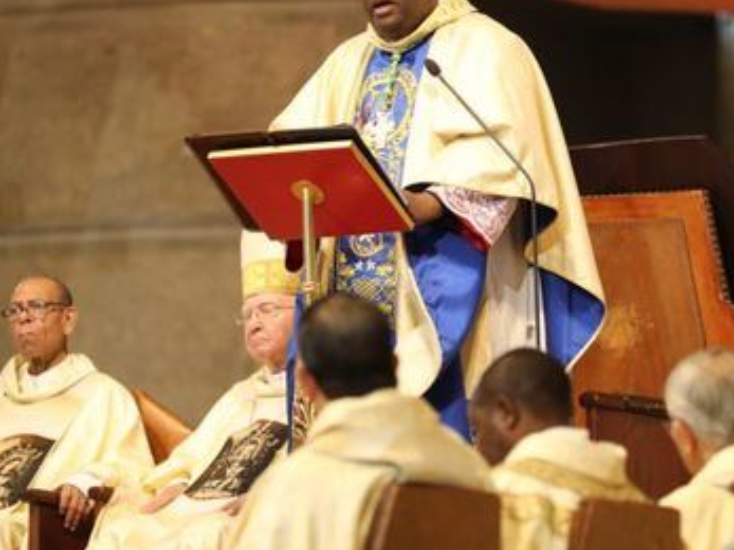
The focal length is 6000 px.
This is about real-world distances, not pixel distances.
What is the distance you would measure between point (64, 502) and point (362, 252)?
162 centimetres

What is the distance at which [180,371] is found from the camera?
23137mm

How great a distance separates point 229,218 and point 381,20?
9.12m

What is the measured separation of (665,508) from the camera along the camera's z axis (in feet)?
36.0

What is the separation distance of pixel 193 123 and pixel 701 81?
4867 millimetres

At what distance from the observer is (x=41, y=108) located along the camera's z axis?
23.7 metres

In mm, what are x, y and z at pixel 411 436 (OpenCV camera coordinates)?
(78, 286, 10602)

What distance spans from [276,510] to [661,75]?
16668 mm

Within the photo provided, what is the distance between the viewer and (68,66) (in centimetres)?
2363

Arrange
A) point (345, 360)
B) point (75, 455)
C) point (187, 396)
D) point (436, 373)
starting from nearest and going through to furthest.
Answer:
1. point (345, 360)
2. point (436, 373)
3. point (75, 455)
4. point (187, 396)

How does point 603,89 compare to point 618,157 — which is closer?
point 618,157

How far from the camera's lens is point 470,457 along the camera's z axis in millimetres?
10714

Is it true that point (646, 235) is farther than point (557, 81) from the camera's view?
No

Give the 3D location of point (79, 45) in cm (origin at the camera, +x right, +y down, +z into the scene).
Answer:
(-113, -90, 2362)

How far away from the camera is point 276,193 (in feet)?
43.3

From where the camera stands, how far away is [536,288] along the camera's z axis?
45.4ft

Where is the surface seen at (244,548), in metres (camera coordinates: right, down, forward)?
(-0.22, 0.48, 10.55)

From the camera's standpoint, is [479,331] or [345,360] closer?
[345,360]

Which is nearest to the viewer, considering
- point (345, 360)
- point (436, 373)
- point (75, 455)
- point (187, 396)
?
point (345, 360)

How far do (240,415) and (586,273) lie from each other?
2.69m

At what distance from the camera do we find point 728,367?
1162cm

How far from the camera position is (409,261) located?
45.8 feet

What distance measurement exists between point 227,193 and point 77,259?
32.9 feet
